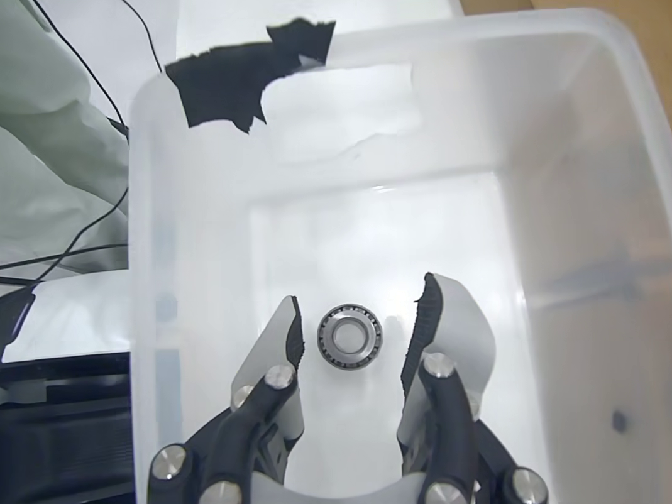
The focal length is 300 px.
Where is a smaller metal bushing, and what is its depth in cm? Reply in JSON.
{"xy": [349, 332], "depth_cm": 17.5}
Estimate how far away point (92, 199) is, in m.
0.465
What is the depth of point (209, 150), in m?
0.146
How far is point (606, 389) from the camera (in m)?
0.128
